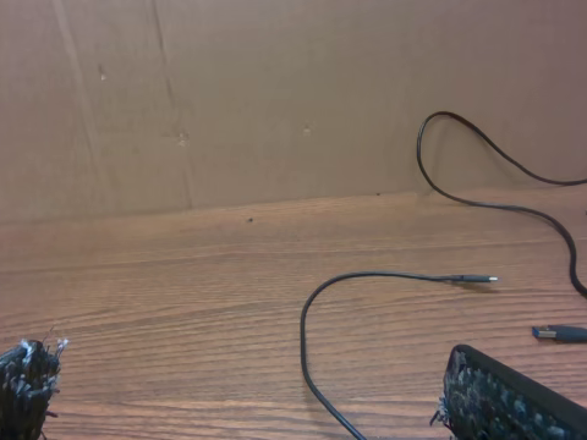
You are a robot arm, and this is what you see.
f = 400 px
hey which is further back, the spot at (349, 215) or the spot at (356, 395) The spot at (349, 215).
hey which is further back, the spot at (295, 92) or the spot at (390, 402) The spot at (295, 92).
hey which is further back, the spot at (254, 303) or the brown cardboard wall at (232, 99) The brown cardboard wall at (232, 99).
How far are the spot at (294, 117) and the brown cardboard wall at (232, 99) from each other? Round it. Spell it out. Nine centimetres.
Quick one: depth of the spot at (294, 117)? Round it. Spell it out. Fifty-nine centimetres.
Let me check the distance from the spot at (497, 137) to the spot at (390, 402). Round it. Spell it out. Forty-five centimetres.
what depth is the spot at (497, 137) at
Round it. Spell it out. Sixty centimetres.
